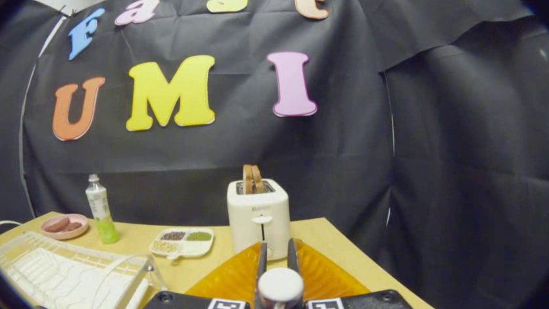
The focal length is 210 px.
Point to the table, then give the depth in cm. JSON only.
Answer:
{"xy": [338, 247], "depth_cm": 43.9}

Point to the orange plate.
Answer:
(227, 279)

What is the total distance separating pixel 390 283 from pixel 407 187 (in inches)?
21.02

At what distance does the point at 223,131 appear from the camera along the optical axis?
73.2 centimetres

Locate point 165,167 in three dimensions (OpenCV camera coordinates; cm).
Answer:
(-39.2, 5.3, 68.8)

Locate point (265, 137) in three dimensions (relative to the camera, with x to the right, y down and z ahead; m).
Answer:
(-0.033, -0.068, 0.753)

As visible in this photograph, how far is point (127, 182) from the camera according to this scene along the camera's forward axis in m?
0.654

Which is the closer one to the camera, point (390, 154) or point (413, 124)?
point (413, 124)

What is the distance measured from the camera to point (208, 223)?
0.703m

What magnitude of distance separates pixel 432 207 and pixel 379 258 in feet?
1.429

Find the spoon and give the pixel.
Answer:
(279,290)

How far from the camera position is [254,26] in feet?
2.532

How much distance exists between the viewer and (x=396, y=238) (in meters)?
0.711

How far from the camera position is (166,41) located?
69.0cm

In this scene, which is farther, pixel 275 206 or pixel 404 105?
pixel 404 105

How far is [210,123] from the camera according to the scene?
728 millimetres

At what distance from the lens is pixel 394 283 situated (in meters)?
0.258

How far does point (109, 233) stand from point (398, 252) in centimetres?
103.4

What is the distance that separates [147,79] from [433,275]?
1.365m
